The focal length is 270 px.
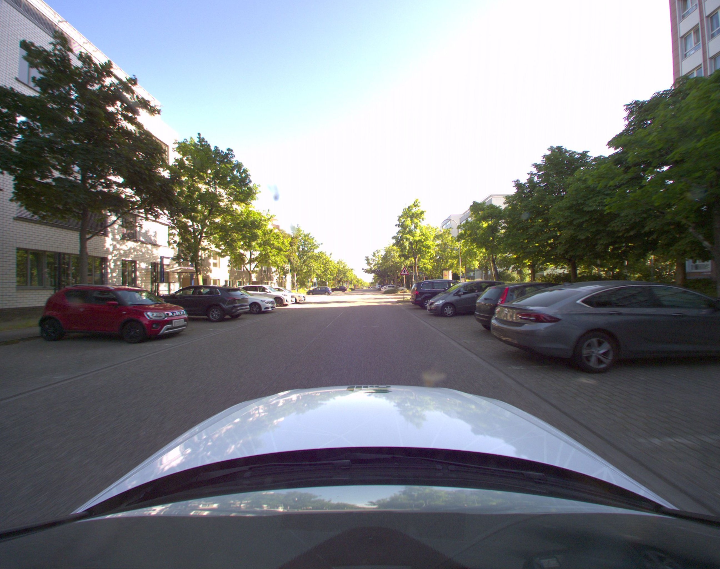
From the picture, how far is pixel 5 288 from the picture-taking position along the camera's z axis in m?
13.1

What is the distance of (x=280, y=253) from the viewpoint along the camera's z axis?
97.0ft

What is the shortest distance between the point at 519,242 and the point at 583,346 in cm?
1539

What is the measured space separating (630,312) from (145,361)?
30.5 feet

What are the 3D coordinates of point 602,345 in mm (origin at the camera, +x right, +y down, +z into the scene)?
(3872, 1014, 4399)

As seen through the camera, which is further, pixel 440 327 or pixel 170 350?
pixel 440 327

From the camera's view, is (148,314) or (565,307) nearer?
(565,307)

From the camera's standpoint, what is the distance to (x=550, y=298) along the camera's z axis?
193 inches

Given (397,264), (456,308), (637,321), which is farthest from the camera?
(397,264)

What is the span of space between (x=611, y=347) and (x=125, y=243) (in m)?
26.5

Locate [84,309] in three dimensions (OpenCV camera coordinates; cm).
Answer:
(-795, 75, 764)

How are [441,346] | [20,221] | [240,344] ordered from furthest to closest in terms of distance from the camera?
[20,221] → [240,344] → [441,346]

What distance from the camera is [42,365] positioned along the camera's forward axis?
18.3 ft

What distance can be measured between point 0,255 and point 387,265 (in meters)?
38.6

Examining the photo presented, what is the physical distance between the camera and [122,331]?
757 cm

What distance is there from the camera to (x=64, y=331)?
7618 millimetres

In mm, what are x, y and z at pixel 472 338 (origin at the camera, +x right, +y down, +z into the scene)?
(2967, 1522, 7444)

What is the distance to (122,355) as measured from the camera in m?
6.37

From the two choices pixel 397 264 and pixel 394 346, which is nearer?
pixel 394 346

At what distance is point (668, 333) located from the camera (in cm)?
439

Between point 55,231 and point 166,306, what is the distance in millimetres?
13577

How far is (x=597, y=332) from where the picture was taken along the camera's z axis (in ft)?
15.3

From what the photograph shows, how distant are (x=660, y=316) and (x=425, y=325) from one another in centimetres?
650
